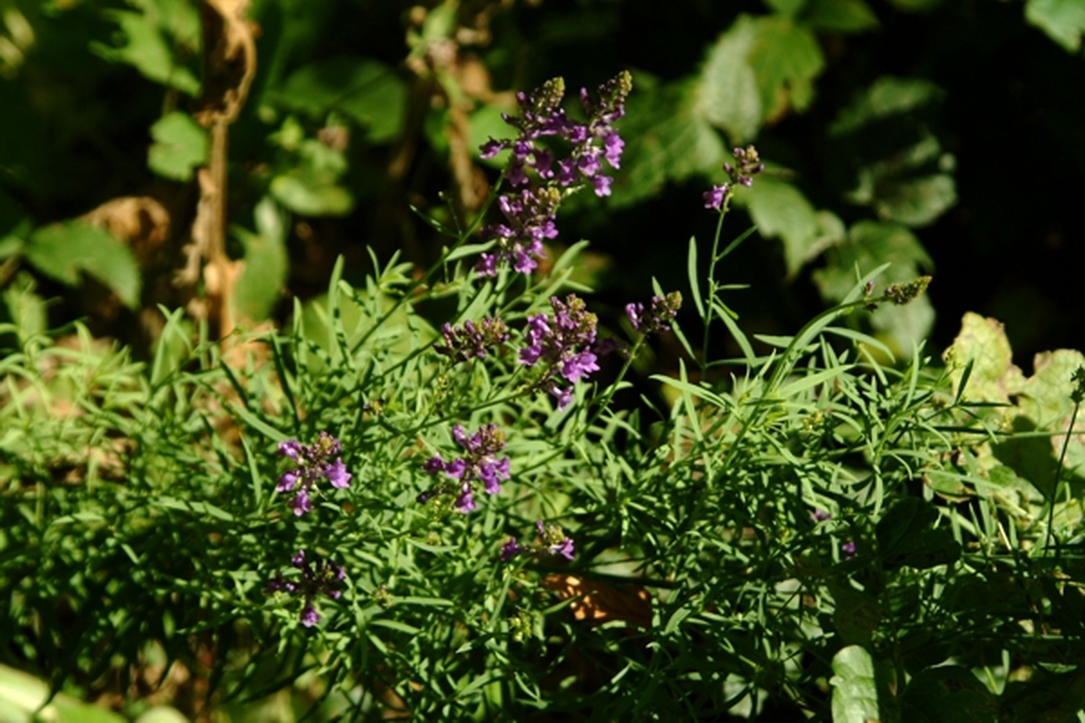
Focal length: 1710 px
- Farther one, the green leaf at (348, 93) or the purple flower at (561, 346)?
(A) the green leaf
(B) the purple flower
- (A)
- Range to the point at (330, 161)?
(A) 99.3 cm
(B) 20.1 cm
(C) 34.2 cm
(D) 58.3 cm
- (A)
- Tell me how far into the scene the flowering plant sprig at (557, 181) sits, measured from the camera.
(A) 56.8 cm
(B) 13.8 cm
(C) 28.0 cm
(D) 6.8 cm
- (A)
- Range to the point at (49, 69)?
(A) 65.8 cm
(B) 98.7 cm
(C) 29.2 cm
(D) 43.8 cm
- (B)
